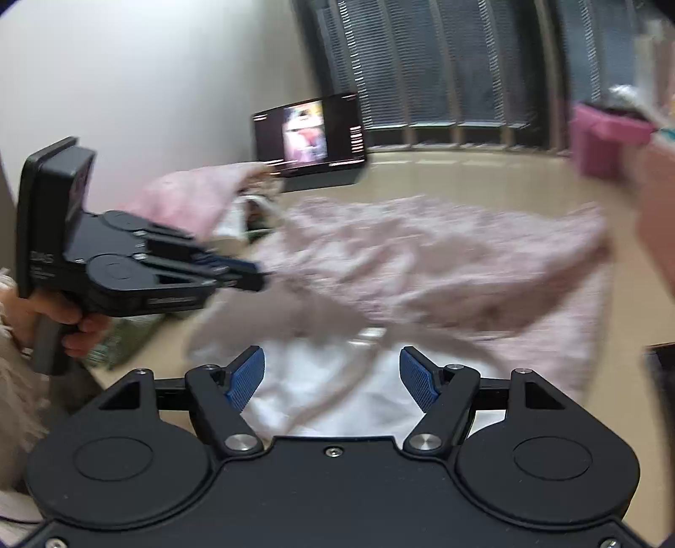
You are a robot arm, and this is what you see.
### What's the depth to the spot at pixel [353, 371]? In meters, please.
It's about 0.216 m away.

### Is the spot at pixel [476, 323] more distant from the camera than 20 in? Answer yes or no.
no

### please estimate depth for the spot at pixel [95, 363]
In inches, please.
I'd say 10.4 in.

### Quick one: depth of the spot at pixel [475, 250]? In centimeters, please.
About 31.7 cm.

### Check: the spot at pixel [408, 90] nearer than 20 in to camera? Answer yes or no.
no

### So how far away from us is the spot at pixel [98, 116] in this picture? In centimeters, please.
43.5 cm from the camera.

